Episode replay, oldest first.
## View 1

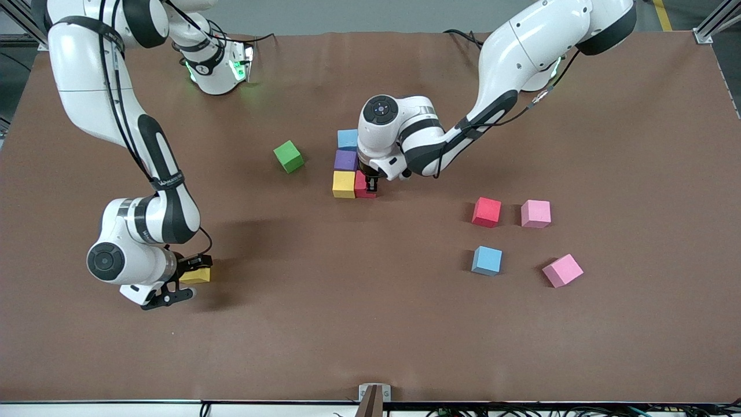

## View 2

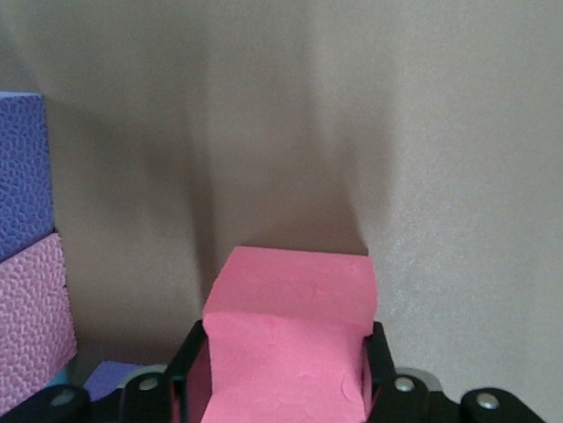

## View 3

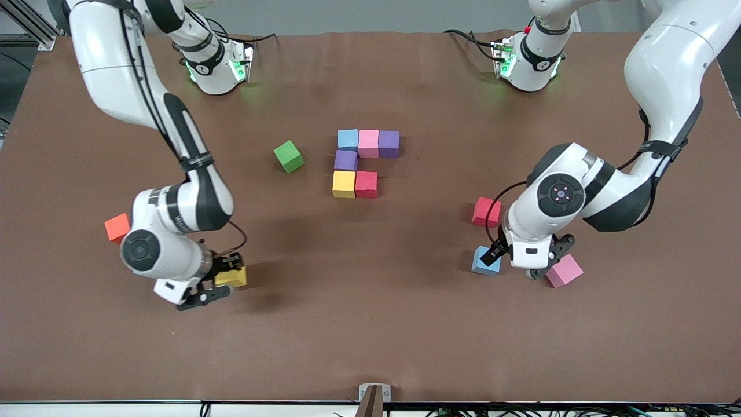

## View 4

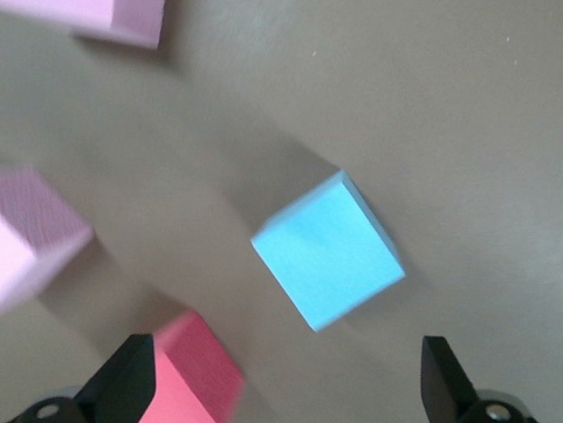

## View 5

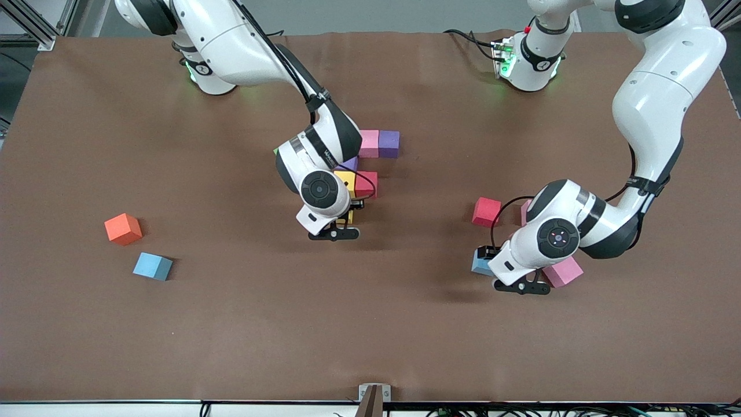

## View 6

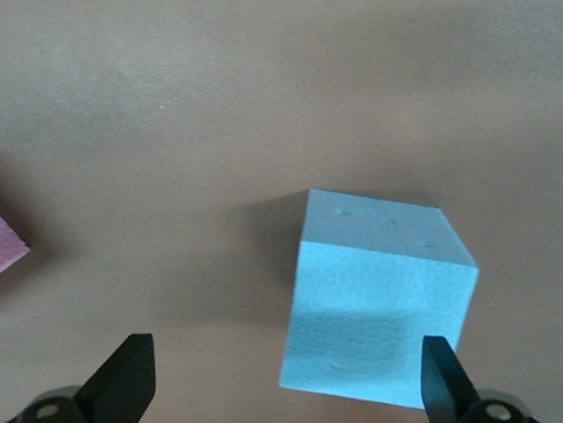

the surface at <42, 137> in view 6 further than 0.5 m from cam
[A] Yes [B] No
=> B
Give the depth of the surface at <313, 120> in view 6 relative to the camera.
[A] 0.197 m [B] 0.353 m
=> A
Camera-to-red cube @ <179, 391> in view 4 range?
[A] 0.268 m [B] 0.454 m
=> A
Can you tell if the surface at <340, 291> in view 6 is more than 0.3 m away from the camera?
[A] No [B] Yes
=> A
